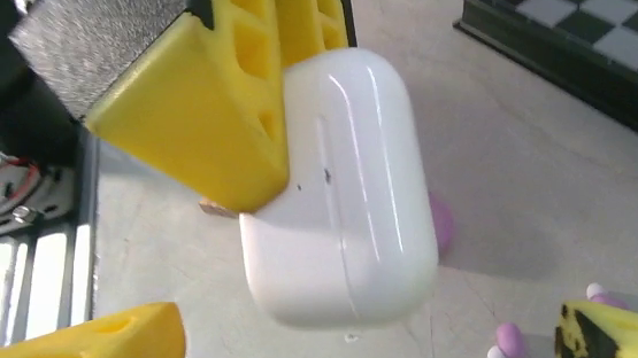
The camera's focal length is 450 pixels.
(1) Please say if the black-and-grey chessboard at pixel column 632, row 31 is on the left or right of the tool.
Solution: Right
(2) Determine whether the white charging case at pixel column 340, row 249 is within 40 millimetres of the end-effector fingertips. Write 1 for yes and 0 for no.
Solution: 1
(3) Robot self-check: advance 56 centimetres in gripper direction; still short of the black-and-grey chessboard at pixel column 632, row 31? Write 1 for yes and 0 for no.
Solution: 0
